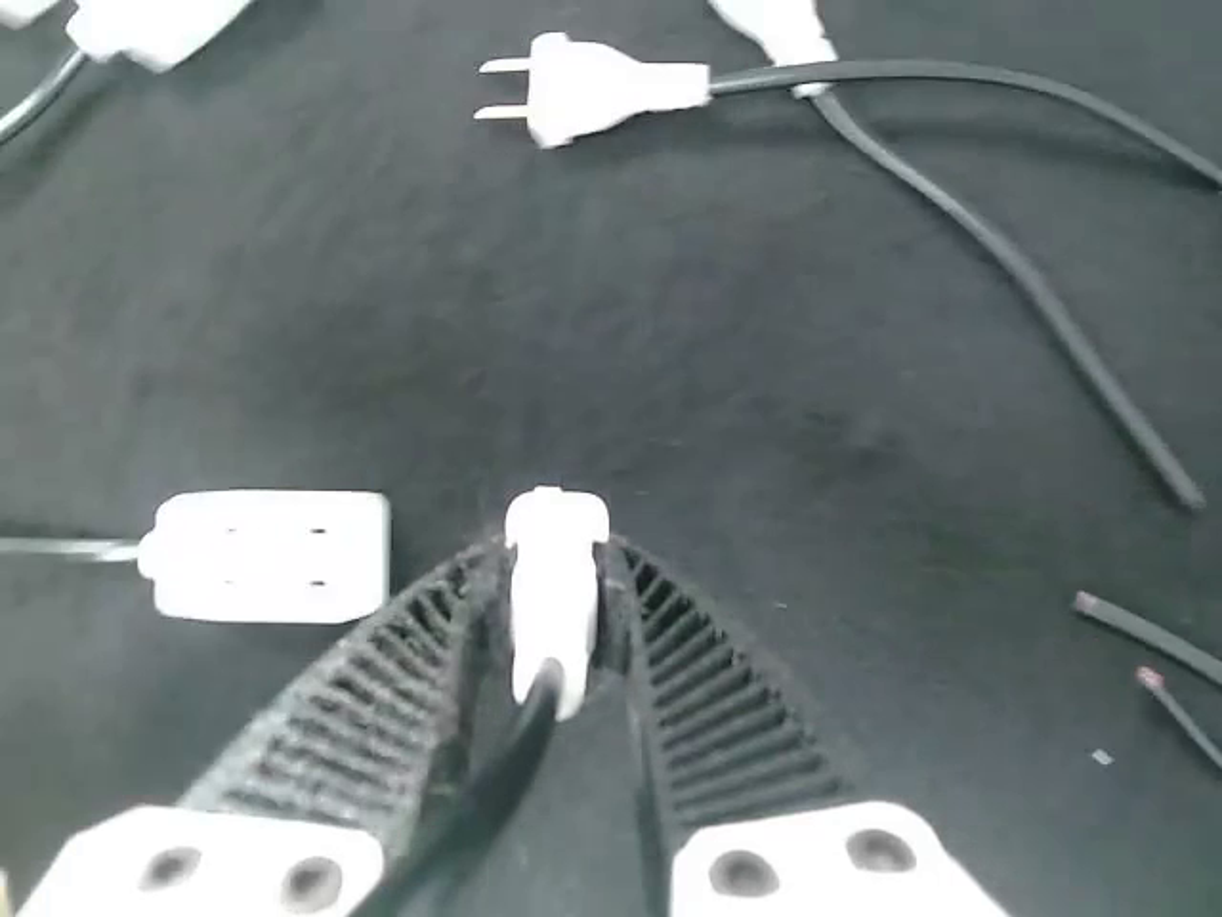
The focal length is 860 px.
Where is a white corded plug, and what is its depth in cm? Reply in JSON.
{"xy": [556, 608], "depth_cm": 12.0}
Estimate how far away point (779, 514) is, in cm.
20.7
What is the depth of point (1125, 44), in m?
0.207
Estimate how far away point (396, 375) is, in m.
0.213
